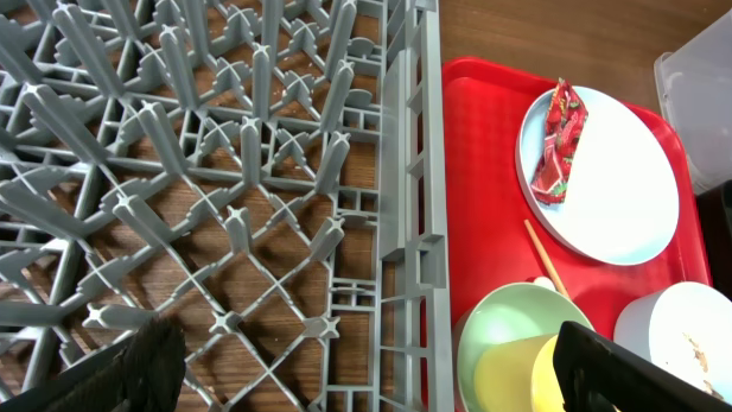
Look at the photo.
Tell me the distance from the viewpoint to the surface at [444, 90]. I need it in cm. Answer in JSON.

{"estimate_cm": 37.0}

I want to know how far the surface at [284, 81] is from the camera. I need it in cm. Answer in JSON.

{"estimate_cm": 31.4}

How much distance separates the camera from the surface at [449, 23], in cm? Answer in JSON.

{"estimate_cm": 40.6}

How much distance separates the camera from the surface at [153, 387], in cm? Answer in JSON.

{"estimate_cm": 8.4}

